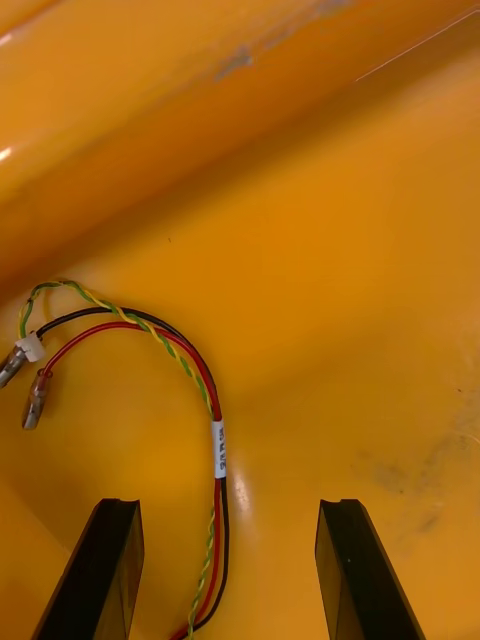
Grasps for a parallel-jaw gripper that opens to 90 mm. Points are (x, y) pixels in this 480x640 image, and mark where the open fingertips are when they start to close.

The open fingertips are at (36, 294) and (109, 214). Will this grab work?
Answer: No

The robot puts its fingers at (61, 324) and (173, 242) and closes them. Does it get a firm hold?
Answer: No

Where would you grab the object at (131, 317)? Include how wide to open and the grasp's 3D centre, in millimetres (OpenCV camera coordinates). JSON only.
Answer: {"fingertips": [[139, 367], [195, 312]], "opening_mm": 27, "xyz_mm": [-21, 7, 127]}

